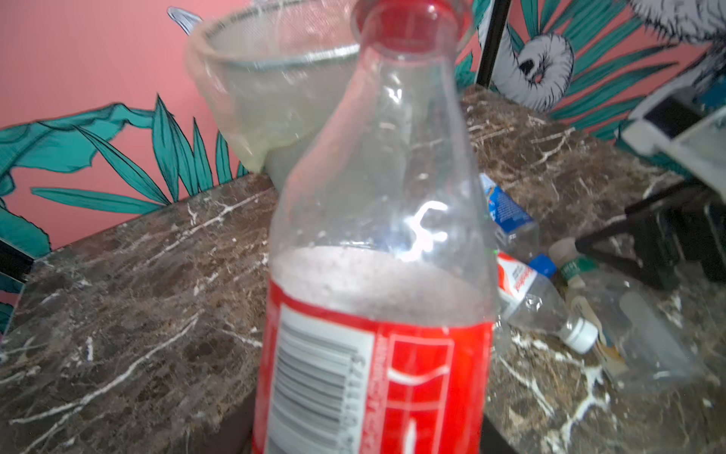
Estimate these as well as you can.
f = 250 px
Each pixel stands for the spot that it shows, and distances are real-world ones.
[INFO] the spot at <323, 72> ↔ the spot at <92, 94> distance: 47.2 cm
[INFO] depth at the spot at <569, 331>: 28.2 cm
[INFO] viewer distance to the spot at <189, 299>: 40.0 cm
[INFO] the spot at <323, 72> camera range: 21.0 cm
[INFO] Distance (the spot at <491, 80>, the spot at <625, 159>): 43.2 cm
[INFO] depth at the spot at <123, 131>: 46.9 cm
